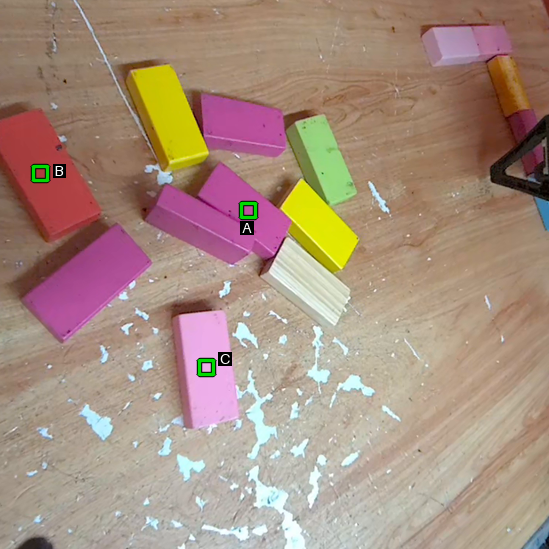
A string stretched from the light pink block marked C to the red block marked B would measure 12.9 cm.
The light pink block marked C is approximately 3.2 cm in width.
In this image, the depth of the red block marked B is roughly 25.4 cm.
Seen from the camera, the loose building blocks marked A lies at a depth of 31.1 cm.
